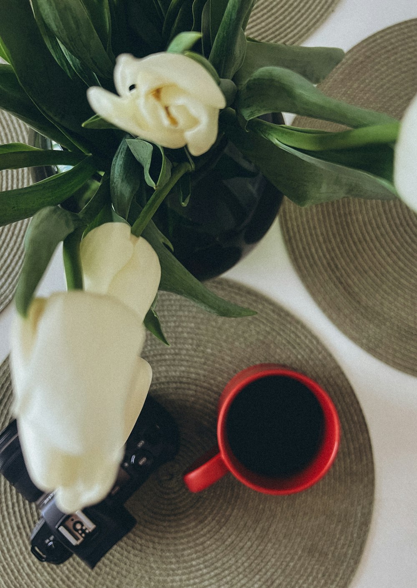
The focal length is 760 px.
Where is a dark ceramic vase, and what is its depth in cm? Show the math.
Location: (213, 212)
Opposite edges: (34, 179), (273, 221)
Size in pixels = √((273 − 34)² + (221 − 179)²) = 243 px
Real size ≈ 14.6 cm
Depth = focal length × real size ÷ size in pixels = 760 × 14.6 ÷ 243 = 45.7 cm
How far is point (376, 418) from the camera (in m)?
0.67
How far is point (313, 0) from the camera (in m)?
0.67
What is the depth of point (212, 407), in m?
0.67
